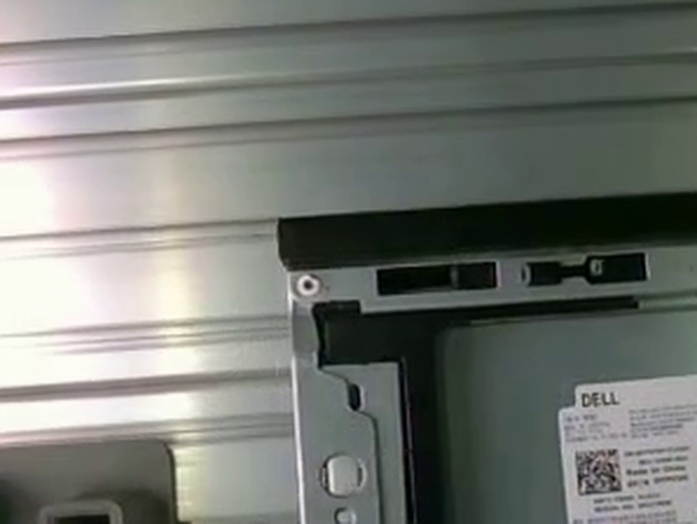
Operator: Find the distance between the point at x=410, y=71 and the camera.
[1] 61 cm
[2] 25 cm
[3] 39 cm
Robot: [3]
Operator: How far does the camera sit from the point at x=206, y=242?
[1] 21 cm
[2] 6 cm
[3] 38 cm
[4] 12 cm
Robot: [3]
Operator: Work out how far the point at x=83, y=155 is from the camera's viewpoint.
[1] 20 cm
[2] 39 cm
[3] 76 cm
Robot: [2]
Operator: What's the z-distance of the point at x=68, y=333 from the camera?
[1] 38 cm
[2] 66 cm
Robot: [1]
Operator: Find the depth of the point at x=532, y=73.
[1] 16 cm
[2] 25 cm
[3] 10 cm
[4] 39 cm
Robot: [4]
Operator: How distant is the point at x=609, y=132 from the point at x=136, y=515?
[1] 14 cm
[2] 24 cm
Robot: [2]
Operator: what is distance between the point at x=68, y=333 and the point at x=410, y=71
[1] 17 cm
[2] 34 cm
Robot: [1]
